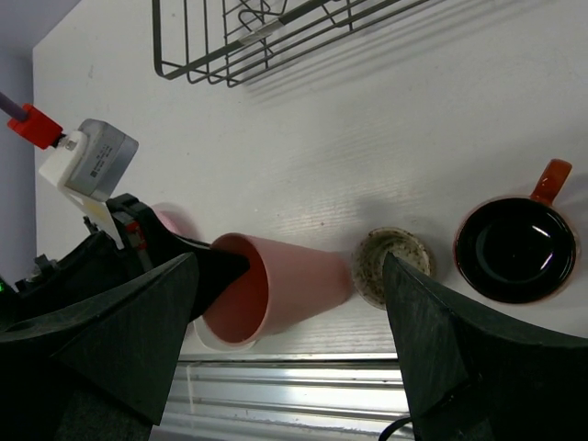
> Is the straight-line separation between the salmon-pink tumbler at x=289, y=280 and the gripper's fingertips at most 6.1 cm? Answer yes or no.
No
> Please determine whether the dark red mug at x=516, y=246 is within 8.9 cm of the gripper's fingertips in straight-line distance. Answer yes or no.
No
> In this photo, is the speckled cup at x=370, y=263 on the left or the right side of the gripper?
Right
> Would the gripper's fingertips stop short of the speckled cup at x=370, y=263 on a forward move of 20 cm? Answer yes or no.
No
